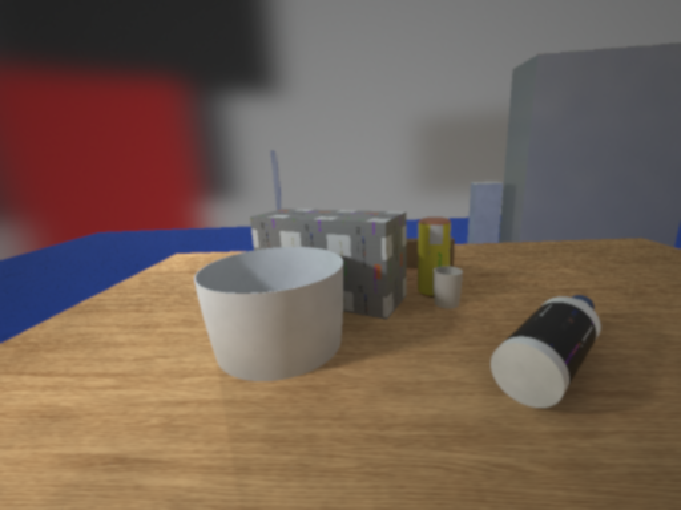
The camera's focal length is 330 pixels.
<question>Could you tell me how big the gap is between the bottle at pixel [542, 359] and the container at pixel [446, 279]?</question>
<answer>119 mm</answer>
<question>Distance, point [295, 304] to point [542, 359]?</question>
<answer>242 mm</answer>
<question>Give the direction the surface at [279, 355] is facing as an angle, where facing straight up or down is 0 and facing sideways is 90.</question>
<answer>84°</answer>
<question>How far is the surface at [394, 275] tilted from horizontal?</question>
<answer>90°</answer>
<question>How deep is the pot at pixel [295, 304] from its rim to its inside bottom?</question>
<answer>109 mm</answer>
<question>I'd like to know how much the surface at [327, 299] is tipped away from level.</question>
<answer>87°</answer>
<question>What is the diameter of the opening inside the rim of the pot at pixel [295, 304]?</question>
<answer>184 mm</answer>
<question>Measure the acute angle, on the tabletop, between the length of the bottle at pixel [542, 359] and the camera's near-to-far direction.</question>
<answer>48°</answer>
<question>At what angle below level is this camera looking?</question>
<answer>16°</answer>
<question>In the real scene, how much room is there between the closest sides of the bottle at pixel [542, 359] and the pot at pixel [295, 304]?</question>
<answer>177 mm</answer>
